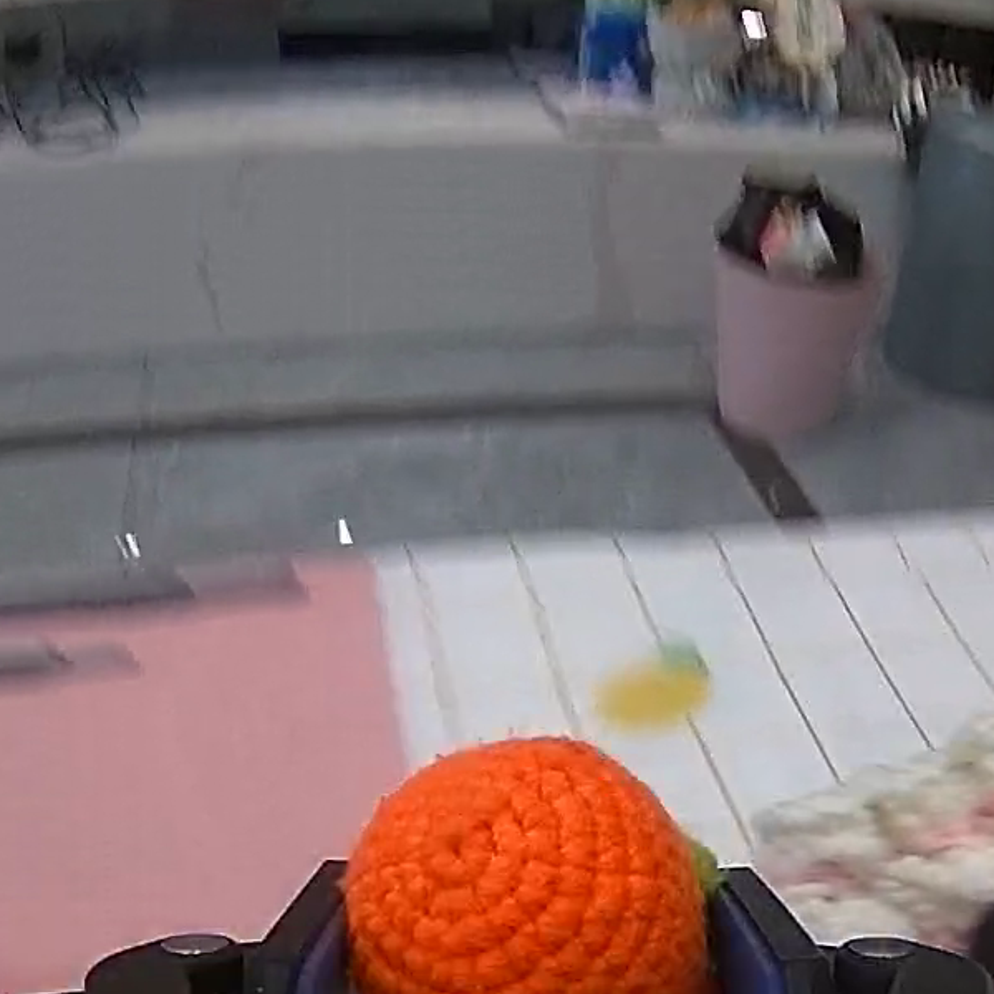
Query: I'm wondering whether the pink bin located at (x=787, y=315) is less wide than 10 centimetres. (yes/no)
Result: No
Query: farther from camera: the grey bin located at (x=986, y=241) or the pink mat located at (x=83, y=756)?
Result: The grey bin
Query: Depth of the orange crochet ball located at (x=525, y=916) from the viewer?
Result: 11.4 centimetres
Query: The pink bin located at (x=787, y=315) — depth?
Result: 142.0 centimetres
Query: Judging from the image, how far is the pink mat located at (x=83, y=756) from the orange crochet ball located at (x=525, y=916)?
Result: 37.0 centimetres
